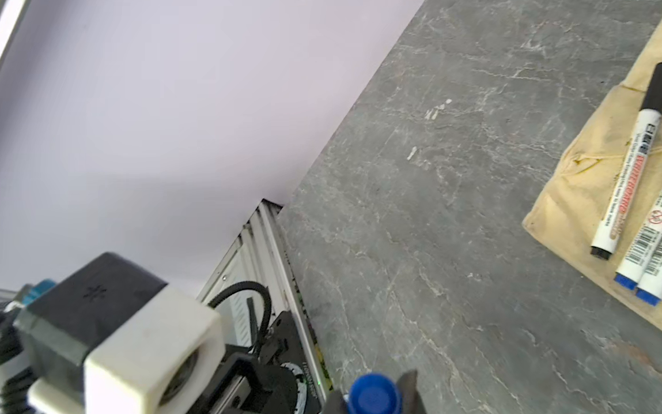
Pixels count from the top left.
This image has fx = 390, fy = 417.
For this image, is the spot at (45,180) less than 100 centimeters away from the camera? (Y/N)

Y

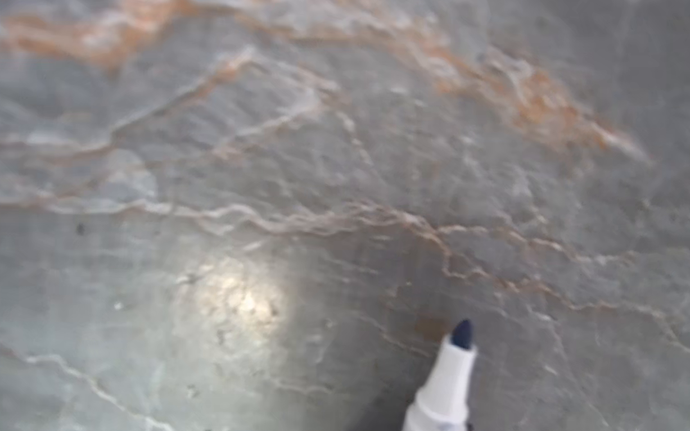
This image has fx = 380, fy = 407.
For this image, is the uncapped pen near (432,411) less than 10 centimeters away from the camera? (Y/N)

Y

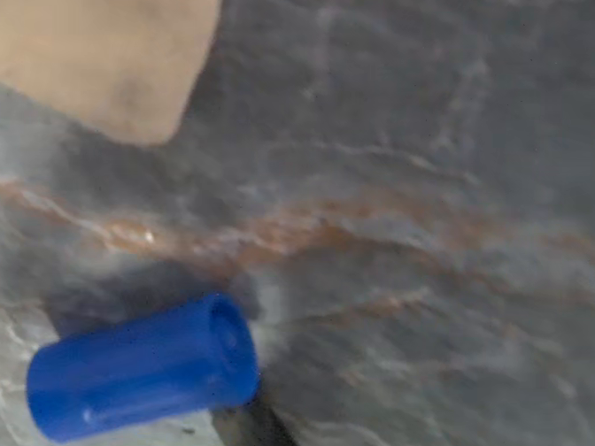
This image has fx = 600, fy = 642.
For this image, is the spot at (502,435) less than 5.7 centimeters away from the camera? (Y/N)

N

